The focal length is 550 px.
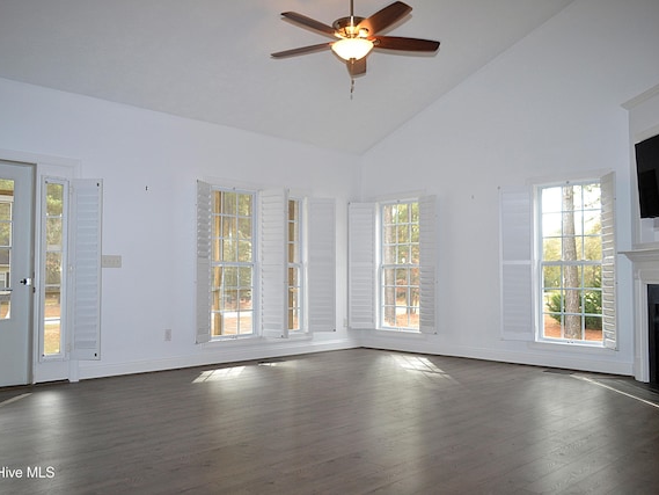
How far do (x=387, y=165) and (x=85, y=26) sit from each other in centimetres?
448

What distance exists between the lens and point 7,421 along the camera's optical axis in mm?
3904

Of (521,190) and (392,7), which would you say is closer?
(392,7)

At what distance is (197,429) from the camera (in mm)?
3715

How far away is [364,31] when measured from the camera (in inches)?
161

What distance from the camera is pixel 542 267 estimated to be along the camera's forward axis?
6633mm

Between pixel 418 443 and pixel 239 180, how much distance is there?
170 inches

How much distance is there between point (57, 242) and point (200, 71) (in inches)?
89.4

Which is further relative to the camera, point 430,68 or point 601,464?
point 430,68

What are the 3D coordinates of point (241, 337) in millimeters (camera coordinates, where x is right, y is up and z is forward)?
(-1088, -1116, 6782)

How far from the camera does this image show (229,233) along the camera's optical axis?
6.83 metres

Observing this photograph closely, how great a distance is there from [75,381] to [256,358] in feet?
7.18

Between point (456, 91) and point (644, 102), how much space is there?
95.6 inches

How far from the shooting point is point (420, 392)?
496 centimetres

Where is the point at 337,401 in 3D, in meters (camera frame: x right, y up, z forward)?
(0.07, -1.28, 4.58)

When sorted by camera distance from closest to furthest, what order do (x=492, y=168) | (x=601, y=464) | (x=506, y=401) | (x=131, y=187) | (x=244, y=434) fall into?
(x=601, y=464), (x=244, y=434), (x=506, y=401), (x=131, y=187), (x=492, y=168)

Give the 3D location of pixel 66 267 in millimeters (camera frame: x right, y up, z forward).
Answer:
(-2619, -196, 5438)

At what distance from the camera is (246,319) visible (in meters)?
6.92

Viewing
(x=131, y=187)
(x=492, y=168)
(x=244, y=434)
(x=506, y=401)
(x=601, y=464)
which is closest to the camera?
(x=601, y=464)

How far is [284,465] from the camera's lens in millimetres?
3010

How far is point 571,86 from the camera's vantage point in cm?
638

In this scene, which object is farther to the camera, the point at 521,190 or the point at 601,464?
the point at 521,190

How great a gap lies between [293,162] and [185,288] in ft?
7.60
